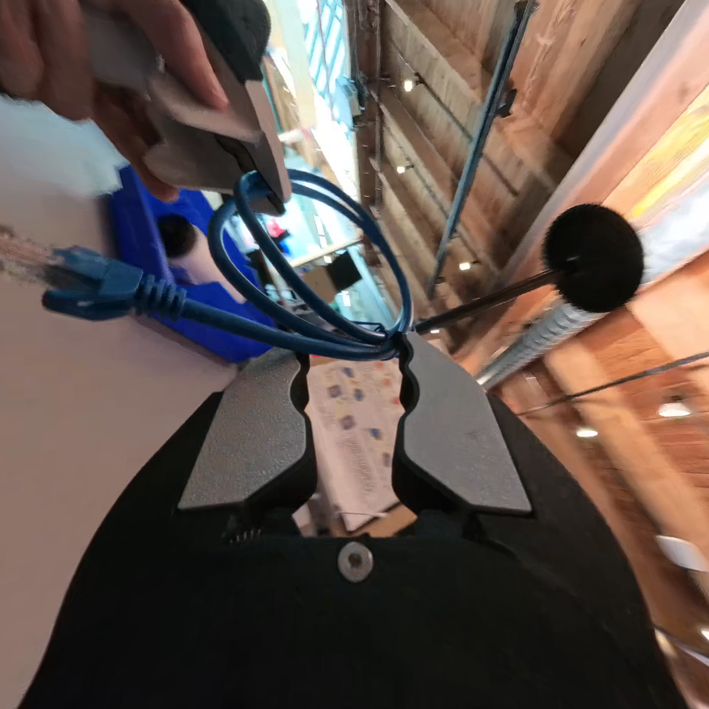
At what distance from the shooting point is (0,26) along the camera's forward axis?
0.370 ft

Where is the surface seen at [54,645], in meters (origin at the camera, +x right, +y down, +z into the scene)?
(-0.044, 0.043, 0.044)

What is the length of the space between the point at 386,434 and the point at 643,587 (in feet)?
16.956

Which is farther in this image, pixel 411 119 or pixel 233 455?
pixel 411 119

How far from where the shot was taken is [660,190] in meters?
1.642

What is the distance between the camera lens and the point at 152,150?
0.520 feet

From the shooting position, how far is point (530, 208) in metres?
3.222

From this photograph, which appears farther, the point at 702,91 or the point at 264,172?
the point at 702,91

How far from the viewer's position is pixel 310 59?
15.782 ft

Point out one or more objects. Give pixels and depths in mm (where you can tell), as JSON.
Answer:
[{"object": "rod", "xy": [592, 257], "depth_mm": 1051}, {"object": "cable", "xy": [215, 314]}]

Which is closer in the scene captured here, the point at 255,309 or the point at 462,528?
the point at 462,528

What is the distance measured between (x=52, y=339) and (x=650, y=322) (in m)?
3.002

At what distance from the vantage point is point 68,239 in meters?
0.288

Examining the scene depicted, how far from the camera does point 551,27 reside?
7.666 feet

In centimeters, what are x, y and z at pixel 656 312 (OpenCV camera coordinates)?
(211.7, -29.1, 208.6)

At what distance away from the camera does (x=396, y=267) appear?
7.22 inches

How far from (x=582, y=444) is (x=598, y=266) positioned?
154.63 inches

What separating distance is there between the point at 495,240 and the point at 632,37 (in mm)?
1990
